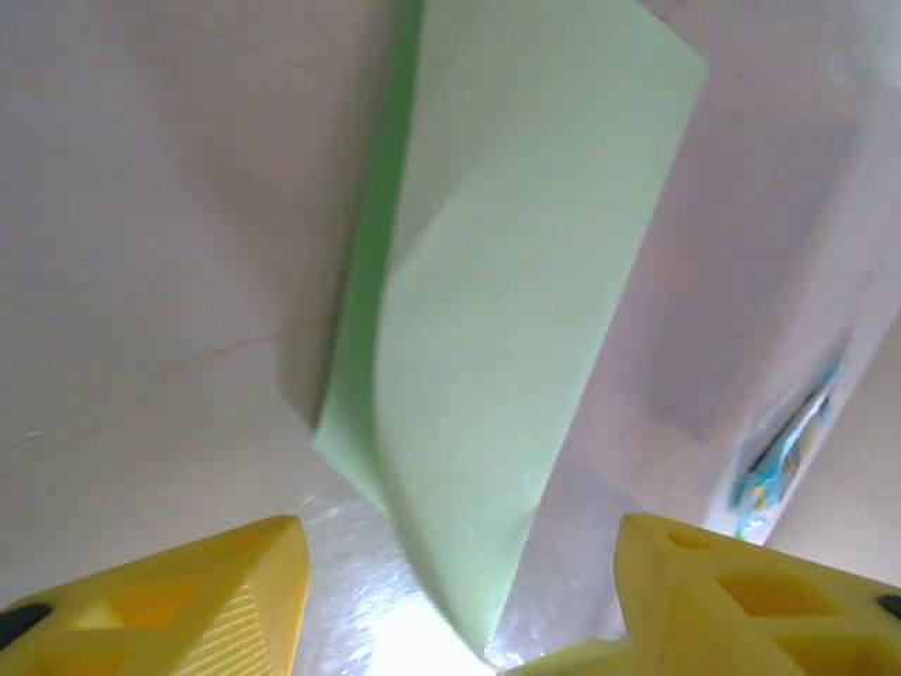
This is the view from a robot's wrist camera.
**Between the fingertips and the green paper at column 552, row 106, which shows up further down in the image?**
the fingertips

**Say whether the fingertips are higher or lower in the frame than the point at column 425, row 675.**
higher

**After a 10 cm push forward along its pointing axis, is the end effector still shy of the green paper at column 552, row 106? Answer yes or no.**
no

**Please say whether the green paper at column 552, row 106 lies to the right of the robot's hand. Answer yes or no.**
yes

